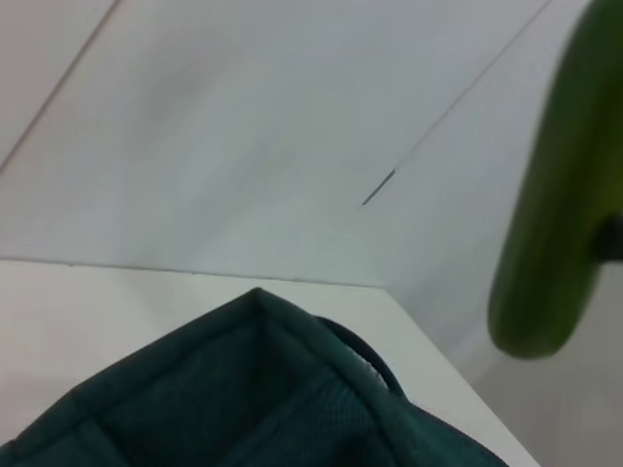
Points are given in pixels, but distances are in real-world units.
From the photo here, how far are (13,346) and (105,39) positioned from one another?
0.17m

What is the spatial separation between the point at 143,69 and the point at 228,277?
0.928 feet

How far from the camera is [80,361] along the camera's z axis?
476 mm

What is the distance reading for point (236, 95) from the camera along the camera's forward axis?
1.652 ft

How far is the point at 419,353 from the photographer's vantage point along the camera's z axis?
0.89 m

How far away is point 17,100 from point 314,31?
186mm

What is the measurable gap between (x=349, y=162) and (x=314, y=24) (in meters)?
0.18

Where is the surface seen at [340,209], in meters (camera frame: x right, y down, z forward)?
(0.025, -0.021, 0.713)

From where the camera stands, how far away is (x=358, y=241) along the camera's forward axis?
31.34 inches

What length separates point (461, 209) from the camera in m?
0.90

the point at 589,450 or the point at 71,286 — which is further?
the point at 589,450

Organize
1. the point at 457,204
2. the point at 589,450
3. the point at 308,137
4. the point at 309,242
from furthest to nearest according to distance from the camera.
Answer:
1. the point at 589,450
2. the point at 457,204
3. the point at 309,242
4. the point at 308,137

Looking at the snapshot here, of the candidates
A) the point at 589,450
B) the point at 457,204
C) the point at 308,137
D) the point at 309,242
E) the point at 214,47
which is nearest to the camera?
the point at 214,47

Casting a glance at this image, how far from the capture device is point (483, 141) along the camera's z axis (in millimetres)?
792

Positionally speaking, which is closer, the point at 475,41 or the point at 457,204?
the point at 475,41

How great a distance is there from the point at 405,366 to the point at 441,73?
0.32 meters

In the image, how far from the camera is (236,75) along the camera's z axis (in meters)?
0.49

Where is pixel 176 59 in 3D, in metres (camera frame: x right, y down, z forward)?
(-0.074, -0.096, 0.448)

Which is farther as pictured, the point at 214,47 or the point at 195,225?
the point at 195,225

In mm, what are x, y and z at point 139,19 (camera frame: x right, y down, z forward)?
(-86, -107, 411)

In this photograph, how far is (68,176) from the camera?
1.537 feet

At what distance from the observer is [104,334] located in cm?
51.2
